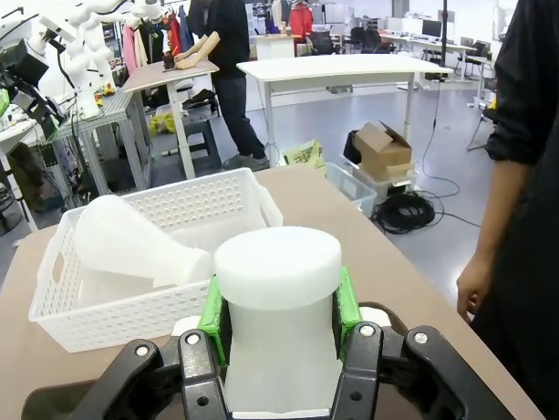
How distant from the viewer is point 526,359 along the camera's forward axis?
0.297 meters

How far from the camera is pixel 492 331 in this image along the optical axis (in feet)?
1.277

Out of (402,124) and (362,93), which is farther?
(362,93)

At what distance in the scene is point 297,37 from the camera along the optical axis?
479.2 cm

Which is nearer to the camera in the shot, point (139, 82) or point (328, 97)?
point (139, 82)

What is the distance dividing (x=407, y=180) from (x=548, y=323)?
1.867m

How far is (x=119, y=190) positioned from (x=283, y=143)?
4.800ft

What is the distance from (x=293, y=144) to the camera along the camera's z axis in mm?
2880

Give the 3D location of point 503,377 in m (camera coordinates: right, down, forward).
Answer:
(0.223, 0.164, 0.243)

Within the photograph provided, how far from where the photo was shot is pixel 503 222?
1.439 feet

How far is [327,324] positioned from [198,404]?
0.213 feet

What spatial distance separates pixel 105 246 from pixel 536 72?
576mm

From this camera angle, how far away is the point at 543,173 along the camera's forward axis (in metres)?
0.284

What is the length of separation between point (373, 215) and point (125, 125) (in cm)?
161.5

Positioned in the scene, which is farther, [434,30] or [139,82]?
[434,30]

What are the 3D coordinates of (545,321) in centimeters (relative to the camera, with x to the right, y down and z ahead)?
(29.9, 12.3, 26.8)

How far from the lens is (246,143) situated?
2.505 m

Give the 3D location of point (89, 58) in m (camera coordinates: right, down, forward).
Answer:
(-1.185, -0.953, 1.685)

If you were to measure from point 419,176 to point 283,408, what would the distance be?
8.051ft

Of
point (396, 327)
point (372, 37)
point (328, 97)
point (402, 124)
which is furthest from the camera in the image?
point (372, 37)

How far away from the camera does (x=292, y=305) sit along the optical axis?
114 millimetres

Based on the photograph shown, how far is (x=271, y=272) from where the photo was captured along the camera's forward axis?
11.2 cm

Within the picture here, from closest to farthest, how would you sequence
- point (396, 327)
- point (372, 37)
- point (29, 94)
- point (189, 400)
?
point (189, 400) < point (396, 327) < point (29, 94) < point (372, 37)
